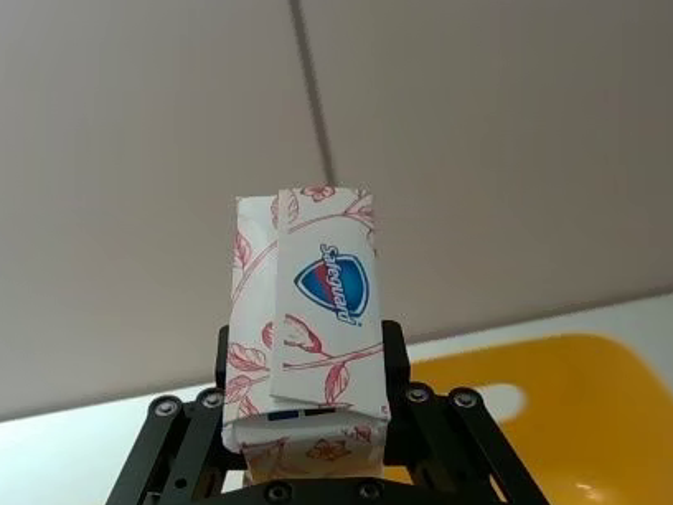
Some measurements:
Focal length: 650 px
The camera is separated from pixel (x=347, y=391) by 13.6 cm.
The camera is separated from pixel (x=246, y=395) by 13.7 cm.
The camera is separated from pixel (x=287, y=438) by 13.8 cm.
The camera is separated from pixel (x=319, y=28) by 44.3 cm.
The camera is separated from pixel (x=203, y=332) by 56.3 cm.
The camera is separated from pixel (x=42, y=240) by 49.4 cm.
